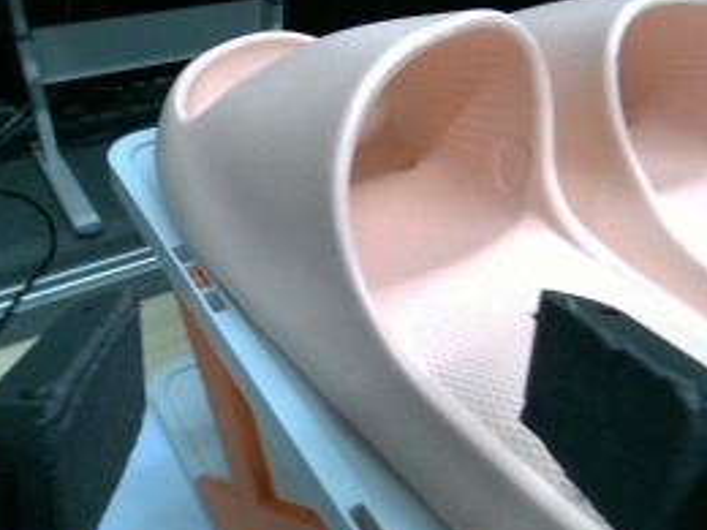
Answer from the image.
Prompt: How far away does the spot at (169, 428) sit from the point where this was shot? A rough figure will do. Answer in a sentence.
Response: The spot at (169, 428) is at a depth of 329 mm.

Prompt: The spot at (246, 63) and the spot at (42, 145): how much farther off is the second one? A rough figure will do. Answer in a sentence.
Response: The front-to-back separation from the spot at (246, 63) back to the spot at (42, 145) is 1368 mm.

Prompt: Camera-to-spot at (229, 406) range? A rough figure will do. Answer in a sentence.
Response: The distance between the lens and the spot at (229, 406) is 191 mm.

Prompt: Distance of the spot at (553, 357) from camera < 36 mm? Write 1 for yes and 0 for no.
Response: 0

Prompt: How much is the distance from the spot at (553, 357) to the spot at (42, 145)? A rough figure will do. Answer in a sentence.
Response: The spot at (553, 357) and the spot at (42, 145) sit about 1804 mm from each other.

